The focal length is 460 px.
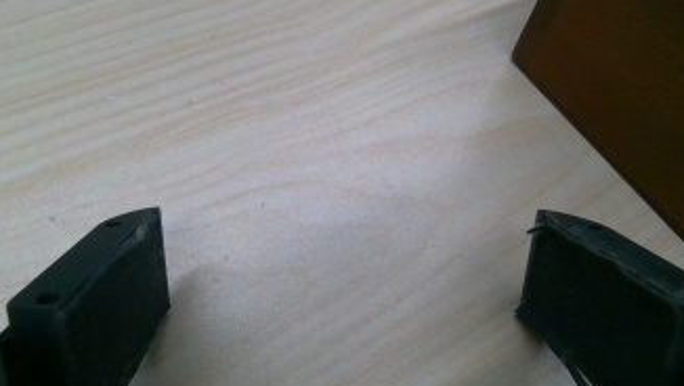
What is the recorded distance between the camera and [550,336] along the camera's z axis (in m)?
0.088

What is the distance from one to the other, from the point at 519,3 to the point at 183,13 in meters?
0.109

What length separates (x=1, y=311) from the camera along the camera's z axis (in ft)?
0.310

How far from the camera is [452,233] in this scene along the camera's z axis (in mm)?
110

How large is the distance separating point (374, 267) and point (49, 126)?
0.316 feet

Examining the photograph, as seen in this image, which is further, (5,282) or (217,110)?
(217,110)

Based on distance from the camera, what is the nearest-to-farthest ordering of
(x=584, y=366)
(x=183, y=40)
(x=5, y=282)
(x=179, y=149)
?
(x=584, y=366) → (x=5, y=282) → (x=179, y=149) → (x=183, y=40)

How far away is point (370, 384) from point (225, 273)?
0.131ft

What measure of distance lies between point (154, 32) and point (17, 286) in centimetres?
8.5

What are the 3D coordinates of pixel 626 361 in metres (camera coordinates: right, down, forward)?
(0.041, 0.025, 0.068)

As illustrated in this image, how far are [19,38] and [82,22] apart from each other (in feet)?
0.065

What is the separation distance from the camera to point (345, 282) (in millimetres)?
103

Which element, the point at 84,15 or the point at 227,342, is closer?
the point at 227,342

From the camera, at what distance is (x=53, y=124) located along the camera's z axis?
12.1 cm

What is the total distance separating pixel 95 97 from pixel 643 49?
0.450 feet

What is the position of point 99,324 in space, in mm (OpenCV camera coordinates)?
(-36, 20, 64)

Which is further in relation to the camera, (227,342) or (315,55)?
(315,55)

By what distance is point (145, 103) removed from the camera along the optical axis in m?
0.126

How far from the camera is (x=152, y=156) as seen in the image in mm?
117

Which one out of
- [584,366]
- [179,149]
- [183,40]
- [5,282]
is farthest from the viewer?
[183,40]

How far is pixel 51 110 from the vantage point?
12.3cm

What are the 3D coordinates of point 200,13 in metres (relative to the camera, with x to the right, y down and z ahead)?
(-0.046, -0.058, 0.146)

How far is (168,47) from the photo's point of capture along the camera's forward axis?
5.43 inches
